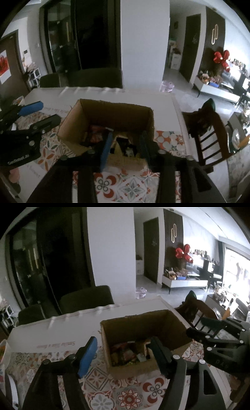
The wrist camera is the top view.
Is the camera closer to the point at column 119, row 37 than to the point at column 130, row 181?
No
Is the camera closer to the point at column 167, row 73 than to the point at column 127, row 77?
No
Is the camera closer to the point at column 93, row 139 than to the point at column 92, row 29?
Yes
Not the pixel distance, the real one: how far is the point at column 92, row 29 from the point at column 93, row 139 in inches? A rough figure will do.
It's about 60 inches.
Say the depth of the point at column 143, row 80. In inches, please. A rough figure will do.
About 55 inches from the camera.
